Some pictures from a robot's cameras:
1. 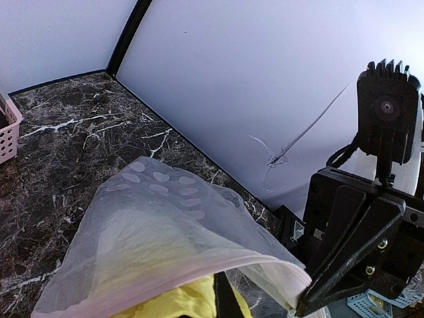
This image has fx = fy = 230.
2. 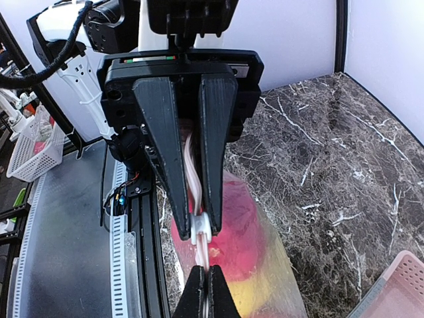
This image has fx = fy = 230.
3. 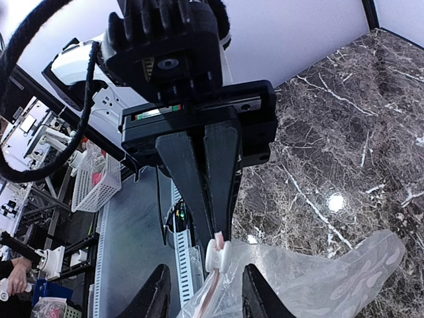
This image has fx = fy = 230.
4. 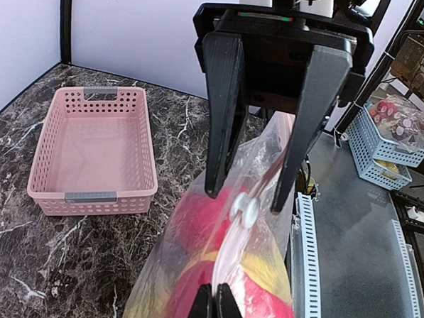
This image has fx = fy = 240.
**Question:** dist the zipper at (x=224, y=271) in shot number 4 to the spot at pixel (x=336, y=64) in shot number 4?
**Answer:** 10 centimeters or so.

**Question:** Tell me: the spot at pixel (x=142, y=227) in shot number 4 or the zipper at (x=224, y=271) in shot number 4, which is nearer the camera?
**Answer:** the zipper at (x=224, y=271) in shot number 4

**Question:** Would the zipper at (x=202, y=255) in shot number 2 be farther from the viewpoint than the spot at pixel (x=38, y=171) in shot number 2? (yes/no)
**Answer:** No

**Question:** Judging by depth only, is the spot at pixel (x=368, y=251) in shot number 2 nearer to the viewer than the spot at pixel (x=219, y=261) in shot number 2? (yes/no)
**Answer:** No

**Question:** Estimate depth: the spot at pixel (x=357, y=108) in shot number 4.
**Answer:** That's 71 centimeters.

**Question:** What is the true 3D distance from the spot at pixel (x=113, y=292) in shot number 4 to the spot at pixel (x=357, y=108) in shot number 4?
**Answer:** Close to 84 centimeters.

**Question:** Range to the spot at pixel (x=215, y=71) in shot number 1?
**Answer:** Maybe 59 centimeters.

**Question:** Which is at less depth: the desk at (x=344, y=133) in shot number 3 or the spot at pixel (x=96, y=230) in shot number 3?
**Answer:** The desk at (x=344, y=133) in shot number 3, it seems.

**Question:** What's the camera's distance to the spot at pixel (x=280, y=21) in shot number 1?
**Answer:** Estimated at 47 centimeters.

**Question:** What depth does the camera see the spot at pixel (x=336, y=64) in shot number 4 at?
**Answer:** 9 centimeters, roughly.

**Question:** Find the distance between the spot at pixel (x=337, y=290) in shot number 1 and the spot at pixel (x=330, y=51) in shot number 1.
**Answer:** 54 centimeters

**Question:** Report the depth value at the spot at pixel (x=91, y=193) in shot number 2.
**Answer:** It's roughly 59 centimeters from the lens.

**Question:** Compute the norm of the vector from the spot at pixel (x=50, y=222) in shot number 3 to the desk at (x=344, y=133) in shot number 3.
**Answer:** Around 368 centimeters.

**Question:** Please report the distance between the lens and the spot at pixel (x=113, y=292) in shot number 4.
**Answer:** That's 31 centimeters.

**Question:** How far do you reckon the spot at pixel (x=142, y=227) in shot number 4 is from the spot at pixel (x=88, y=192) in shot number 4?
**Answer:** Best guess: 12 centimeters.

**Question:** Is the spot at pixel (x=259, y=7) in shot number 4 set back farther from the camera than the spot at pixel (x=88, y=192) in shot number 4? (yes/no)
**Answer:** No

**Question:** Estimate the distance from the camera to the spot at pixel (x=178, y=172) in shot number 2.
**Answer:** 10 centimeters, roughly.

